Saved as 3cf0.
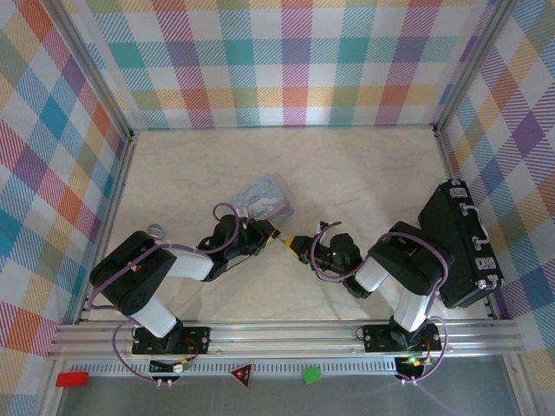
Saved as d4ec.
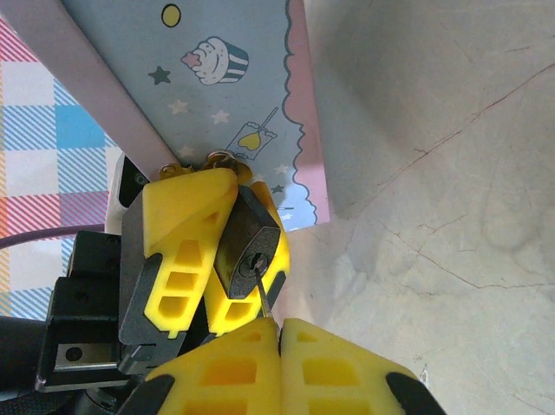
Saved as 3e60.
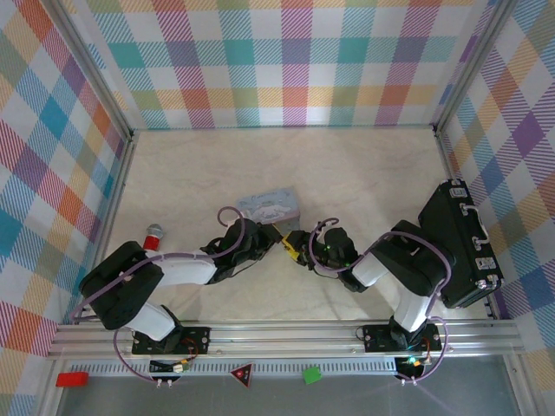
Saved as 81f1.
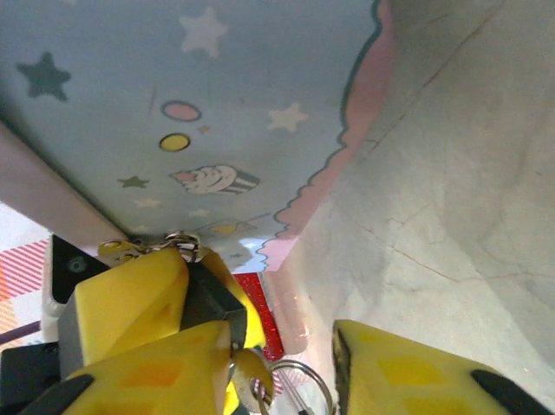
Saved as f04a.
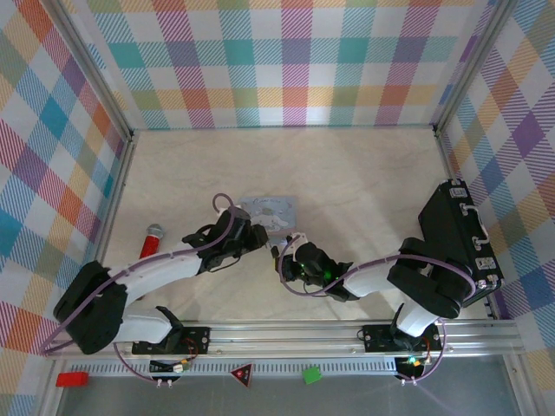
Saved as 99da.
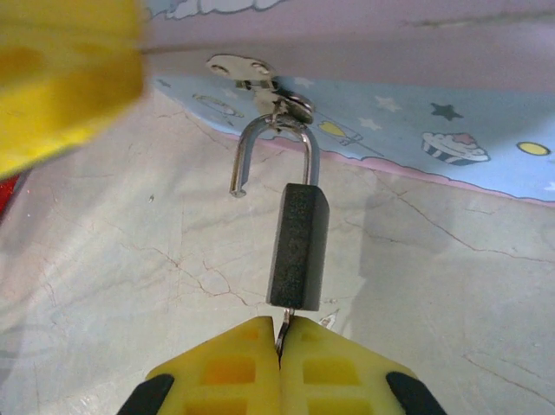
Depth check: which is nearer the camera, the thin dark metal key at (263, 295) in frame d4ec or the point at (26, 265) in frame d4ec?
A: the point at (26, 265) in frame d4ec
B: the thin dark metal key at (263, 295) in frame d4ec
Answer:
B
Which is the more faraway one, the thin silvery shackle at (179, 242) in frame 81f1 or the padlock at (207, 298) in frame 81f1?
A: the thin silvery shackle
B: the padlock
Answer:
A
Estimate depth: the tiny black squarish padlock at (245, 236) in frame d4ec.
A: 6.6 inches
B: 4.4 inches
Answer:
B
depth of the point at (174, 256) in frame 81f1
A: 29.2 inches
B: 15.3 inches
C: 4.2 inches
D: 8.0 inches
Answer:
C
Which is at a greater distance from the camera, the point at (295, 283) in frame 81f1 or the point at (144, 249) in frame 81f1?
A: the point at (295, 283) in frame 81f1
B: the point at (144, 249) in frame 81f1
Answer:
A
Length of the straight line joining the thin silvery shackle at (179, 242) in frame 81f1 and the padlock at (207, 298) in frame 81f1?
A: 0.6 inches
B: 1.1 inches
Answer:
B
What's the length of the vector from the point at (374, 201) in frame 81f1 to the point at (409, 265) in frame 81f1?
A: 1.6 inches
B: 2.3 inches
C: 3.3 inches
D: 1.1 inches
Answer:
D
